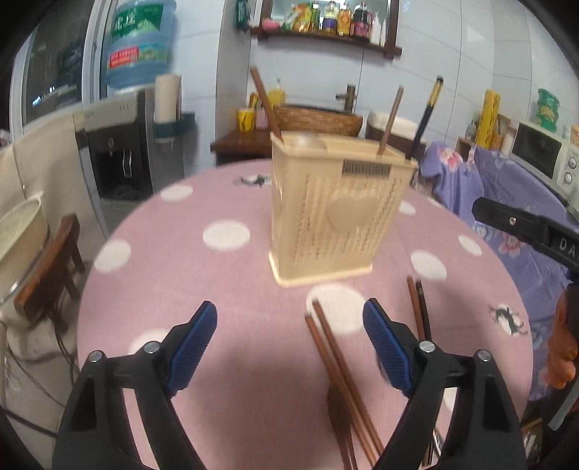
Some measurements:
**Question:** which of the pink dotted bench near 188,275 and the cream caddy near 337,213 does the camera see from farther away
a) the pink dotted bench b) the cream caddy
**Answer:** a

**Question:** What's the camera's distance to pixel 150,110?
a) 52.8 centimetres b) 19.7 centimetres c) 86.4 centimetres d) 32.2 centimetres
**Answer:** a

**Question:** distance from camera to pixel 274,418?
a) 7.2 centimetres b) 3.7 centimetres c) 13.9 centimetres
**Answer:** c

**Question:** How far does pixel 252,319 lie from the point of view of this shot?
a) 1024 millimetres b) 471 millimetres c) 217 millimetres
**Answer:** c

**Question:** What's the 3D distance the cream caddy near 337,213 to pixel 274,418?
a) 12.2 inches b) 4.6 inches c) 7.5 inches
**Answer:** c

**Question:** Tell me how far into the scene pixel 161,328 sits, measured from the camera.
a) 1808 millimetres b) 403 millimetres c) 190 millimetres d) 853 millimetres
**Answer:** c

